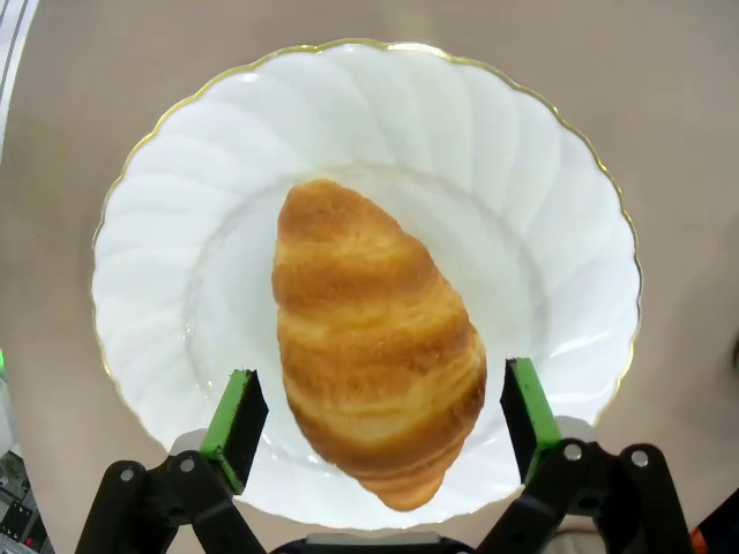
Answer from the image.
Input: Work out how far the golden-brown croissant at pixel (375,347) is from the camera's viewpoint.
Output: Approximately 11.6cm.
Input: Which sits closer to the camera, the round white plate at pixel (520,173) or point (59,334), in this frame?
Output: The round white plate at pixel (520,173).
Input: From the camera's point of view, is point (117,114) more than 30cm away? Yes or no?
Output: No.
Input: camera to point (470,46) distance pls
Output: Approximately 11.8cm.
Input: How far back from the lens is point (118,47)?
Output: Approximately 11.6cm.
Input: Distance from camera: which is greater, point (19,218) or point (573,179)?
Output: Point (19,218).
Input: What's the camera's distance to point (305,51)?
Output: Approximately 10.9cm.
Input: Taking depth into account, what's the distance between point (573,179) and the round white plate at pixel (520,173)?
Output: Approximately 1.9cm.
